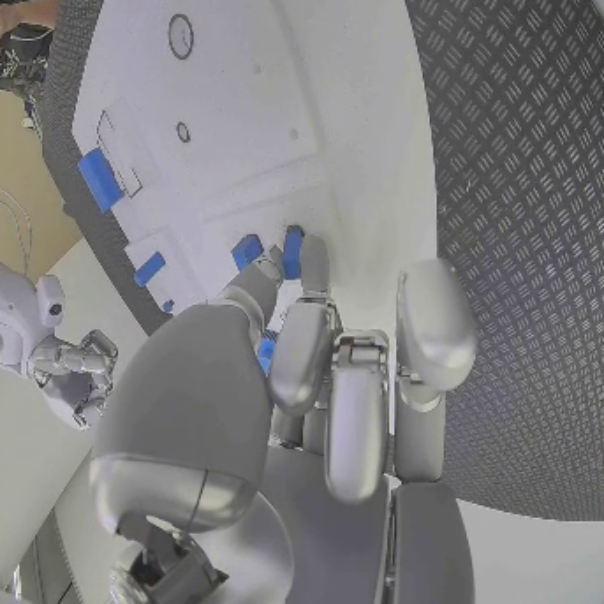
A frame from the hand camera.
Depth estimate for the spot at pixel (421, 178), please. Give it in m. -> 0.105 metres
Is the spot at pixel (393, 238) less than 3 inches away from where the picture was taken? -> no
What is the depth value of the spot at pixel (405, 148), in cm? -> 10.1 centimetres
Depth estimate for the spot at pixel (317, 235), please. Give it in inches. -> 5.4 inches
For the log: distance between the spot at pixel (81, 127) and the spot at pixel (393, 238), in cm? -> 37.5 centimetres
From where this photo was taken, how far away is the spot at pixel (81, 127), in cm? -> 19.6 centimetres
